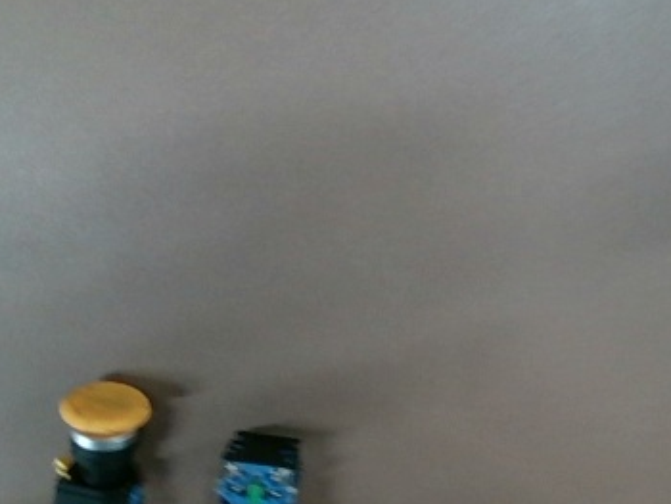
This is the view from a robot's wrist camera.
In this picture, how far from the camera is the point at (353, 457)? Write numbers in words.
fourteen inches

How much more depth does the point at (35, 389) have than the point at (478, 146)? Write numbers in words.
two inches

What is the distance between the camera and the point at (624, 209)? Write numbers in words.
twelve inches

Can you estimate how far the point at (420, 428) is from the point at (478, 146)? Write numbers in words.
five inches

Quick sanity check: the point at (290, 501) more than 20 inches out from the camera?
no

